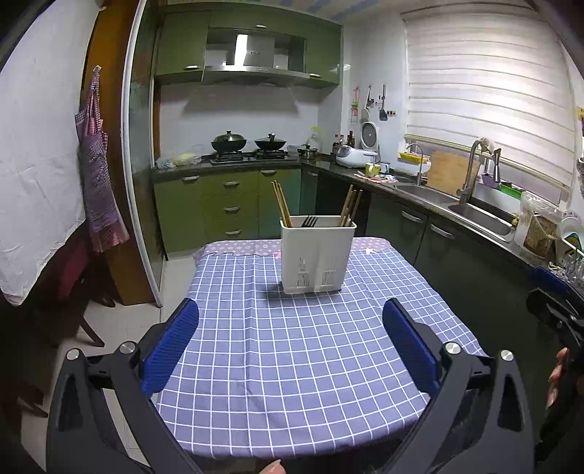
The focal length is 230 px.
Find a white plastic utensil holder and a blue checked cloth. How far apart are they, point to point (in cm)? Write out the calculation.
White plastic utensil holder: at (317, 253), depth ≈ 44.0 cm
Blue checked cloth: at (292, 357), depth ≈ 33.3 cm
Difference in the image plane ≈ 17.3 cm
Depth difference = 44.0 − 33.3 = 10.7 cm
Total distance = √(difference in the image plane² + depth difference²) = √(17.3² + 10.7²) = 20.3 cm
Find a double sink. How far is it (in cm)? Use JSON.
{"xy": [475, 213], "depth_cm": 88.4}
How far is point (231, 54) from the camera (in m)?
1.599
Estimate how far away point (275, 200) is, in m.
1.992
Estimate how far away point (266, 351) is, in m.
0.342
